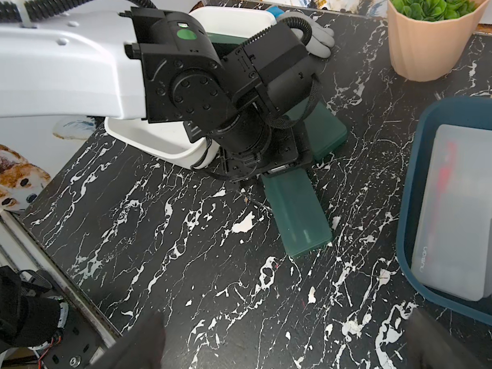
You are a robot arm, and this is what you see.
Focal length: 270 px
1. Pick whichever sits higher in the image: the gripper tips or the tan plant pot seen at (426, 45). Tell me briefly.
In the image, the tan plant pot seen at (426, 45) appears higher than the gripper tips.
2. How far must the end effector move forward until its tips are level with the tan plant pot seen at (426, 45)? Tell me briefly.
The tan plant pot: 37.7 cm.
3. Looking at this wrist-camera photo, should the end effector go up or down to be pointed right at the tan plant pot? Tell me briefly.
Up, in the camera frame.
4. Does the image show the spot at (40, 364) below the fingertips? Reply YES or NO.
YES.
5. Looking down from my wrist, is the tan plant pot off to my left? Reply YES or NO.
NO.
